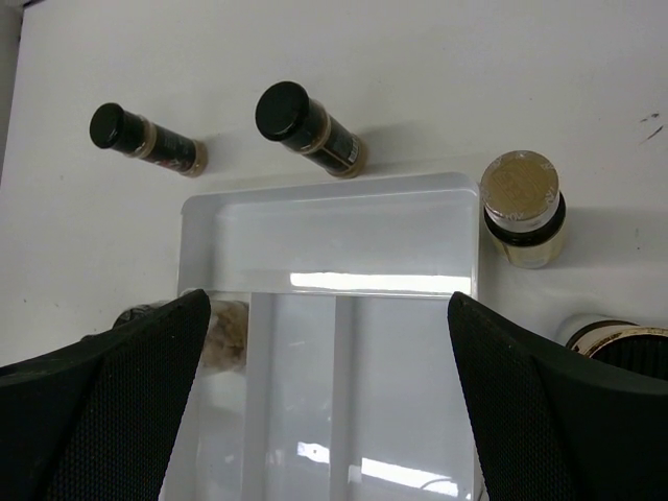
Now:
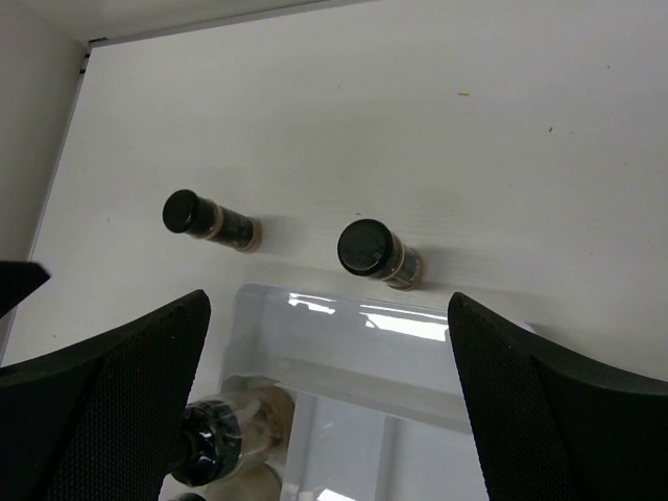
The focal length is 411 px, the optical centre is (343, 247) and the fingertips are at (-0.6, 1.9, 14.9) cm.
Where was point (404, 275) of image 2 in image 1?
[337, 149]
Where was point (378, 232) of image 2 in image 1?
[294, 91]
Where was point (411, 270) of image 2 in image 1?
[347, 147]
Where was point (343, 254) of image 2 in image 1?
[260, 120]
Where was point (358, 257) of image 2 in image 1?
[274, 120]
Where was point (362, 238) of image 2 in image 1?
[278, 99]
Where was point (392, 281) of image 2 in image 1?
[327, 158]
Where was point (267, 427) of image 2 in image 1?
[227, 339]
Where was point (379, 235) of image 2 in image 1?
[294, 94]
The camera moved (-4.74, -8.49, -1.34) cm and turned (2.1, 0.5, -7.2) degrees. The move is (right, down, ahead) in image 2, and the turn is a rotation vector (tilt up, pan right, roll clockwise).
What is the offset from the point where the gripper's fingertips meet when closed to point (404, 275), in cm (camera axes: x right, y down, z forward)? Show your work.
Same point in image 1: (337, 149)
Lens distortion: small
Corrected for the turn = (337, 149) rotated by (-2.1, -0.5, 7.2) degrees = (345, 165)
Disparity in y = 165 − 275 = -110 px
Pixels from centre = 165 − 247 = -82 px
Depth = (focal length × move down − pixels from centre × move ahead) / disparity = (411 × (-8.49) − (-82) × (-1.34)) / (-110) = (-3489.39 − 109.88) / (-110) = -3599.27 / (-110) = 32.7 cm
Right of the camera = (x − centre x) × depth / focal length = (404 − 343) × 32.7 / 411 = 4.9 cm
Down from the camera = (y − centre y) × depth / focal length = (275 − 247) × 32.7 / 411 = 2.2 cm
From the fingertips = (right, down, depth) − fingertips = (4.9, 2.2, 32.7) − (-0.6, 1.9, 14.9) = (5.5, 0.3, 17.8) cm
Between the fingers? no
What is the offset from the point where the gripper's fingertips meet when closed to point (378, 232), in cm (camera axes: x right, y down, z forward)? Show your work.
Same point in image 1: (294, 91)
Lens distortion: small
Corrected for the turn = (294, 91) rotated by (-2.1, -0.5, 7.2) degrees = (310, 103)
Disparity in y = 103 − 232 = -129 px
Pixels from centre = 103 − 247 = -144 px
Depth = (focal length × move down − pixels from centre × move ahead) / disparity = (411 × (-8.49) − (-144) × (-1.34)) / (-129) = (-3489.39 − 192.96) / (-129) = -3682.35 / (-129) = 28.5 cm
Right of the camera = (x − centre x) × depth / focal length = (378 − 343) × 28.5 / 411 = 2.4 cm
Down from the camera = (y − centre y) × depth / focal length = (232 − 247) × 28.5 / 411 = -1.0 cm
From the fingertips = (right, down, depth) − fingertips = (2.4, -1.0, 28.5) − (-0.6, 1.9, 14.9) = (3.0, -2.9, 13.6) cm
Between the fingers? no
